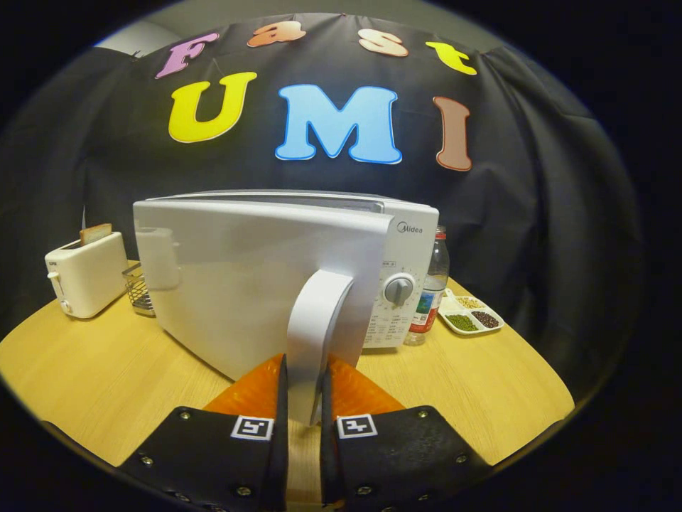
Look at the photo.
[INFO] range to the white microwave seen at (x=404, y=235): 0.257 m.
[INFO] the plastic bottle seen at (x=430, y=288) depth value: 0.319 m.
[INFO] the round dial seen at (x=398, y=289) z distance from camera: 0.279 m.
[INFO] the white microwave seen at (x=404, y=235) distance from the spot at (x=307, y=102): 0.563 m.
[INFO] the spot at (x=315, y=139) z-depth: 0.559 m.
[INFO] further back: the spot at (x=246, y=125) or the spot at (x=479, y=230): The spot at (x=479, y=230).
